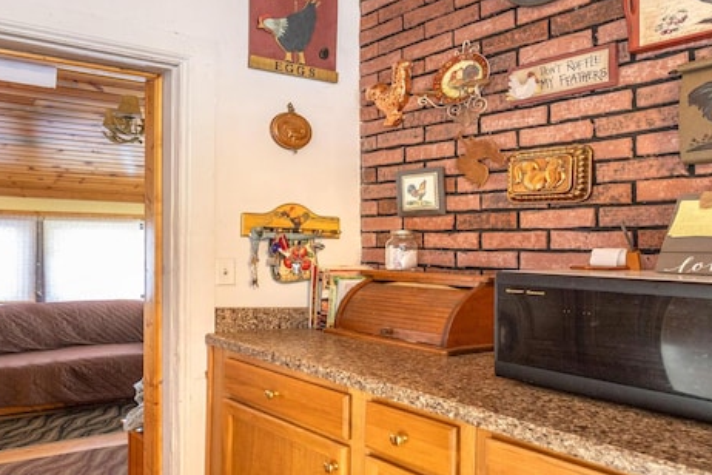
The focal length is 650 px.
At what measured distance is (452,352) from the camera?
5.91ft

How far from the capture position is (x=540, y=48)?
1.99m

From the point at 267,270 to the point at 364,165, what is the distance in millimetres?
605

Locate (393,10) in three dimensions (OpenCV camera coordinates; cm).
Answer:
(14, -88, 255)

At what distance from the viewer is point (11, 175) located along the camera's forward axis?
4.99 meters

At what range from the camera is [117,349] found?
5035 millimetres

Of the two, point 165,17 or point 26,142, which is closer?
point 165,17

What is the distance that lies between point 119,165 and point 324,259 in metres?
3.01

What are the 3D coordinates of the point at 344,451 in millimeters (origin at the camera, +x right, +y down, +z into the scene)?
(-31, 559, 1672)

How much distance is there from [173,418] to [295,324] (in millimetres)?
571

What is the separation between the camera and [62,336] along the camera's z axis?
16.6 ft

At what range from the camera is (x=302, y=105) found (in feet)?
8.41

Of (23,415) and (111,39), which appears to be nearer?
(111,39)

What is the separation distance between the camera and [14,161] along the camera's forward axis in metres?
4.65

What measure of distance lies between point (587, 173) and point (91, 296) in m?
5.25

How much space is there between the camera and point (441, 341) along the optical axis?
183 centimetres

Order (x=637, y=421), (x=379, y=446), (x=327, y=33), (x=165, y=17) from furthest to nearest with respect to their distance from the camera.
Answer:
1. (x=327, y=33)
2. (x=165, y=17)
3. (x=379, y=446)
4. (x=637, y=421)

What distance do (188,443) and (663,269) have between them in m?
1.67

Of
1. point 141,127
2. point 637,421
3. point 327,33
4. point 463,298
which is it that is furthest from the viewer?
point 141,127

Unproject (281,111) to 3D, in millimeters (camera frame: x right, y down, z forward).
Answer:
(-291, -485, 2510)

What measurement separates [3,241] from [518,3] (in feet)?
16.5

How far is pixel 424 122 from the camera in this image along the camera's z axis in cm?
237

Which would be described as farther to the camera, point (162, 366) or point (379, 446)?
point (162, 366)
